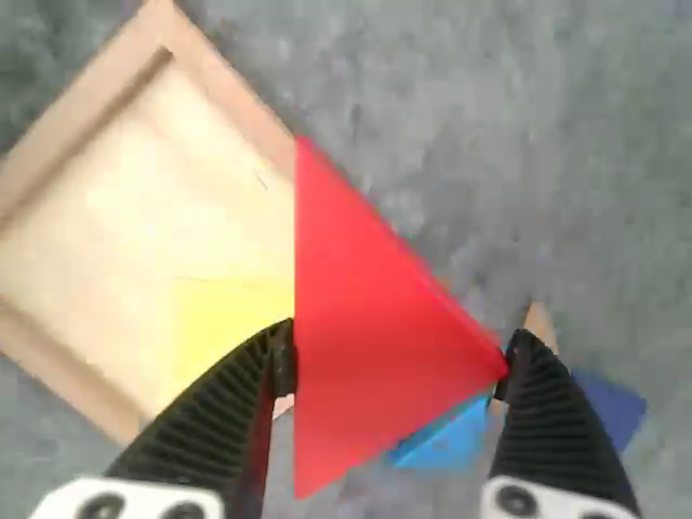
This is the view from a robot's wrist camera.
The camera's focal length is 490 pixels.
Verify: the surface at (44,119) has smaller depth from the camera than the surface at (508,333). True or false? true
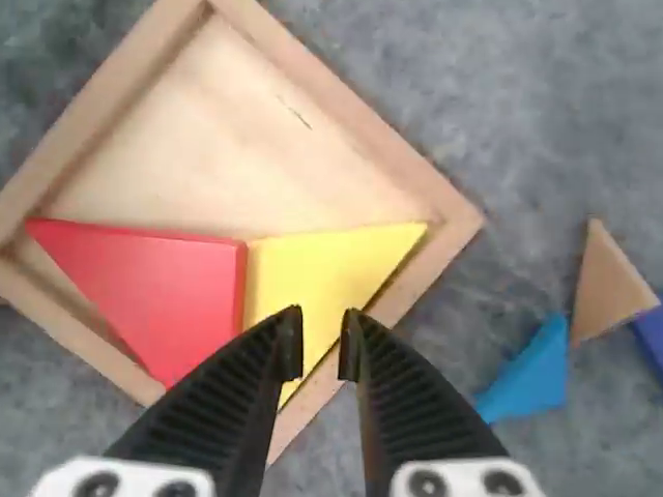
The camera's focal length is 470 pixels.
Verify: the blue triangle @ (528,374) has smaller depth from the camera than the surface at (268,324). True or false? false
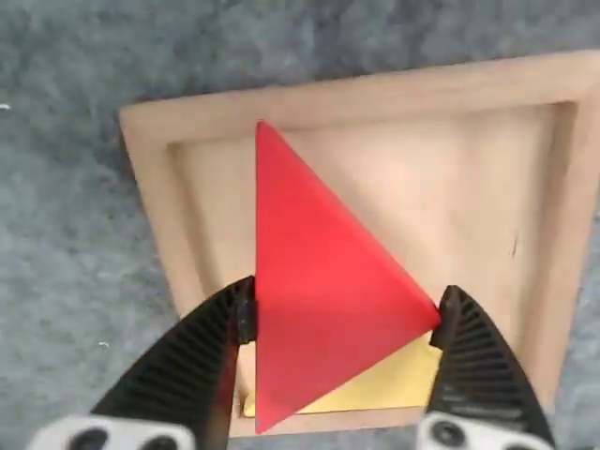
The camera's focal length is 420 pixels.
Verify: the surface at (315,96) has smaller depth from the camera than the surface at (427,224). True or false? true
